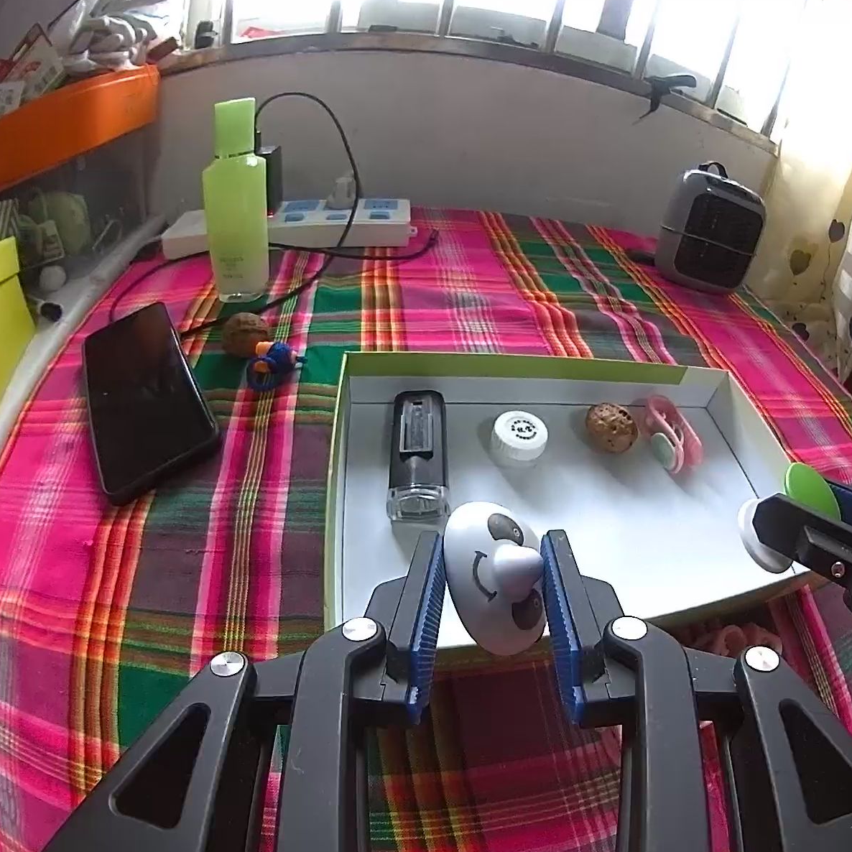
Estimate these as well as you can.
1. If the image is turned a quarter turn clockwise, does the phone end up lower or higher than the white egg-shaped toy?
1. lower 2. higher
2
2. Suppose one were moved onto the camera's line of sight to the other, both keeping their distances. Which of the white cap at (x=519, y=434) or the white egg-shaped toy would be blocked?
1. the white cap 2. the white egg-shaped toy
1
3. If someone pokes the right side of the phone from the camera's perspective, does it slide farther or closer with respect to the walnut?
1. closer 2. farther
2
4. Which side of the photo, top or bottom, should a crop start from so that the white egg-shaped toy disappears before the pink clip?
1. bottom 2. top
1
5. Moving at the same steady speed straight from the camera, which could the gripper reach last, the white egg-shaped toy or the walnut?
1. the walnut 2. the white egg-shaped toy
1
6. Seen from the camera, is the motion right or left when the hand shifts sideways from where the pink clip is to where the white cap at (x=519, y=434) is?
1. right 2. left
2
